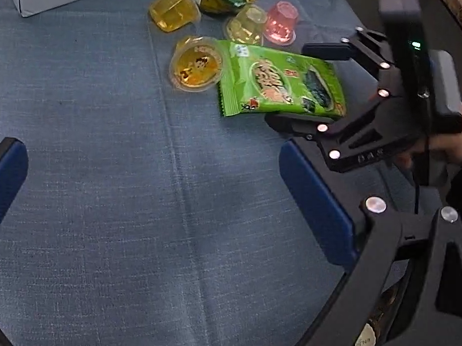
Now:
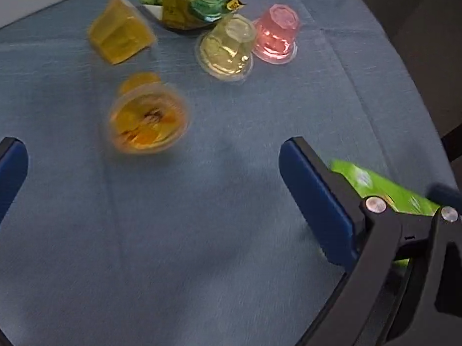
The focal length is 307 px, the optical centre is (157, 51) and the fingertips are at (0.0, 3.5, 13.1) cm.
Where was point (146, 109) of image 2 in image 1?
[198, 56]
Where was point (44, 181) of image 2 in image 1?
[118, 106]
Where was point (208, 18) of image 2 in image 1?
[236, 4]
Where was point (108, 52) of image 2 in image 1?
[163, 23]
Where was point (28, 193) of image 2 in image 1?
[106, 115]
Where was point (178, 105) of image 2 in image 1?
[218, 55]
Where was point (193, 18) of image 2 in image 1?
[225, 4]
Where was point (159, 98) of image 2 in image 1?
[206, 48]
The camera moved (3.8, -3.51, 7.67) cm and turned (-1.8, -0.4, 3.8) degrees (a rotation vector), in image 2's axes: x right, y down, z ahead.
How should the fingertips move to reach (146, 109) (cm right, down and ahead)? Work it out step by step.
Match in image 1: (198, 56)
Lens distortion: small
With the camera's turn undone = (198, 56) rotated by (1.8, 0.4, -3.8) degrees = (200, 44)
Parallax in y = 44 − 109 = -65 px
Pixels from centre = 44 − 51 = -7 px
Depth = (focal length × move down − pixels from centre × move ahead) / parallax = (307 × (-3.51) − (-7) × 7.67) / (-65) = (-1077.57 − (-53.69)) / (-65) = -1023.88 / (-65) = 15.8 cm
Right of the camera = (x − centre x) × depth / focal length = (146 − 157) × 15.8 / 307 = -0.6 cm
Down from the camera = (y − centre y) × depth / focal length = (109 − 51) × 15.8 / 307 = 3.0 cm
Offset = (right, down, depth) − fingertips = (-0.6, 3.0, 15.8) − (0.0, 3.5, 13.1) = (-0.6, -0.5, 2.7) cm
Would closing now pinch that exact spot? no
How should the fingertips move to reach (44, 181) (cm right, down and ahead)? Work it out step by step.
Match in image 1: (118, 106)
Lens distortion: too large to triangulate
Depth ≈ 14.8 cm
Right of the camera ≈ -6.1 cm
Down from the camera ≈ 7.1 cm
Offset = (right, down, depth) − fingertips = (-6.1, 7.1, 14.8) − (0.0, 3.5, 13.1) = (-6.1, 3.6, 1.7) cm
Would closing now pinch that exact spot? no
